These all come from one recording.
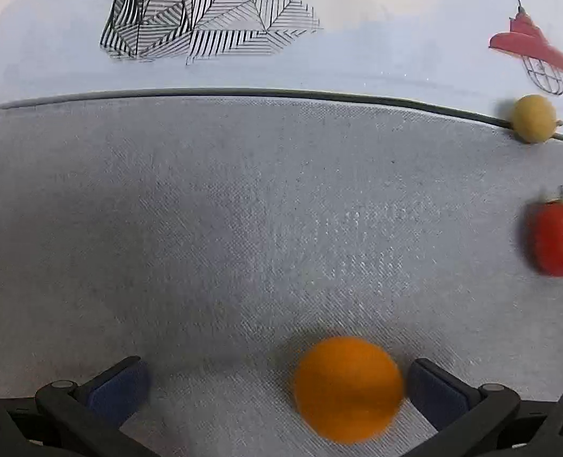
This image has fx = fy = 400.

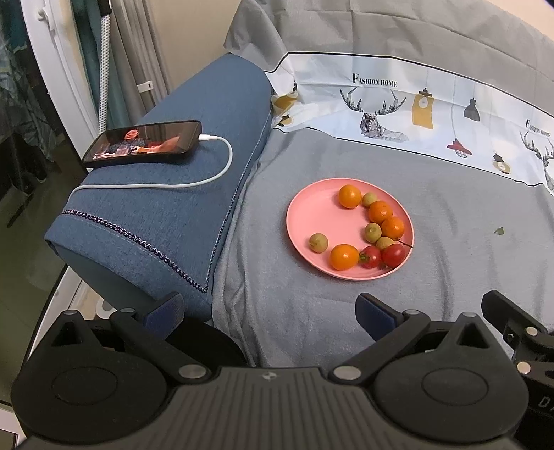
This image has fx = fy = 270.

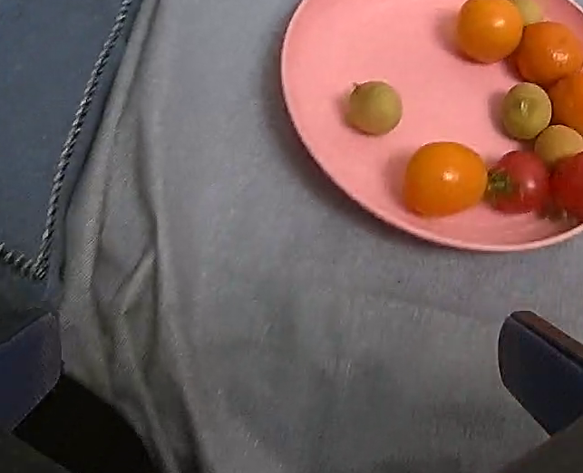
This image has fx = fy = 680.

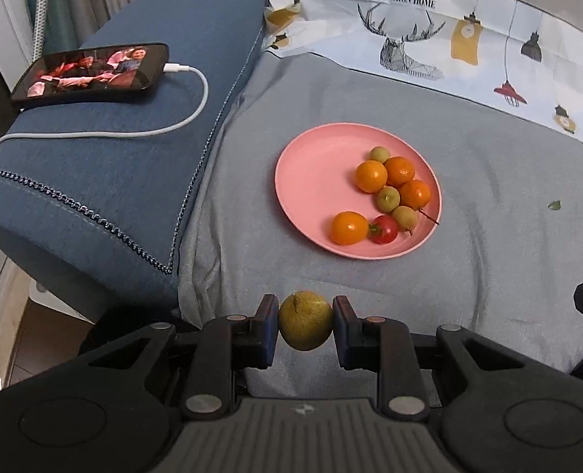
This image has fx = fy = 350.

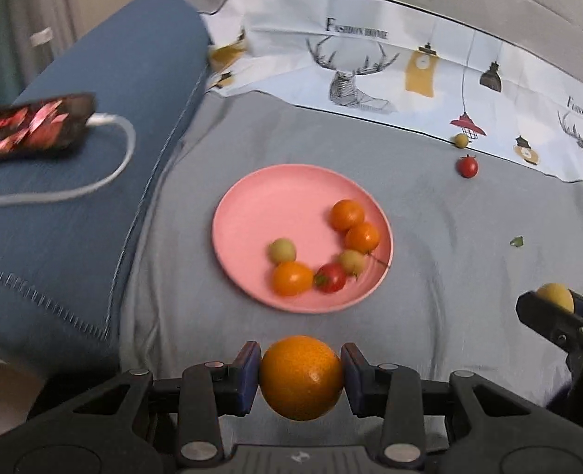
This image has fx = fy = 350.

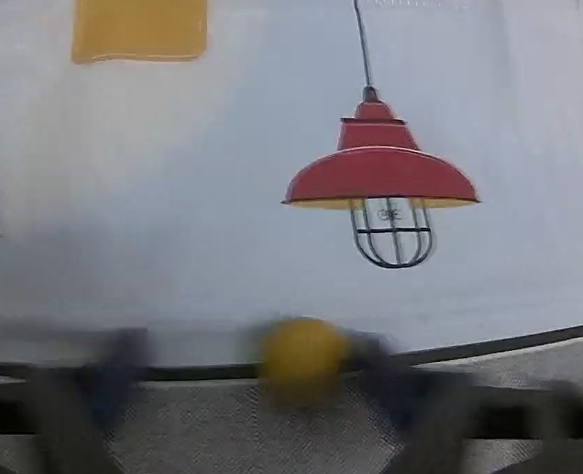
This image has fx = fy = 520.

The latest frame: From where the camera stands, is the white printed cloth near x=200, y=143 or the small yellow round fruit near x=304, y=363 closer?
the small yellow round fruit
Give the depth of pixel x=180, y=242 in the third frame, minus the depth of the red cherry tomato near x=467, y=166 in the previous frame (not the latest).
-19.2 cm
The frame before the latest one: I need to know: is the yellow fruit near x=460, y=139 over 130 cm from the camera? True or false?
false
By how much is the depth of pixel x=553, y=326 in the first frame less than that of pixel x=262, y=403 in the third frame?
13.9 cm
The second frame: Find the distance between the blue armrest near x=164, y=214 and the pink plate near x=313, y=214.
approximately 24.0 cm
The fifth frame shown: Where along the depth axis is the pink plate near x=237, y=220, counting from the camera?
approximately 39.3 cm
